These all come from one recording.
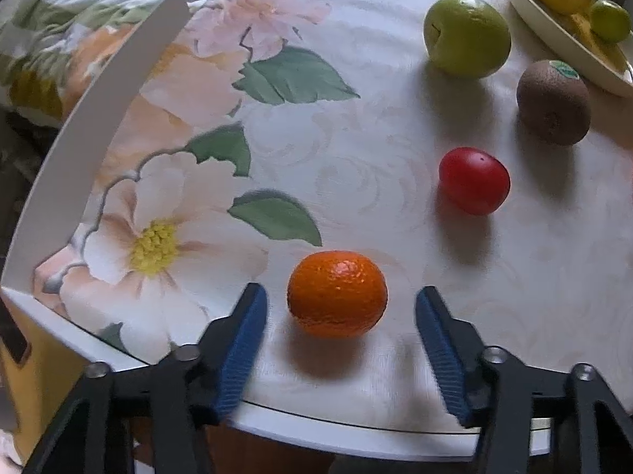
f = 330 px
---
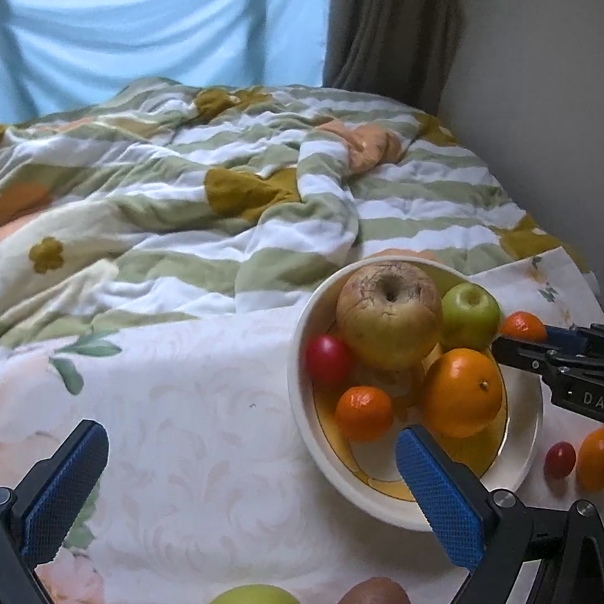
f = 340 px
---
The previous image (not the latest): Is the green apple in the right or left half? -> right
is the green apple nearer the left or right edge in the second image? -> right
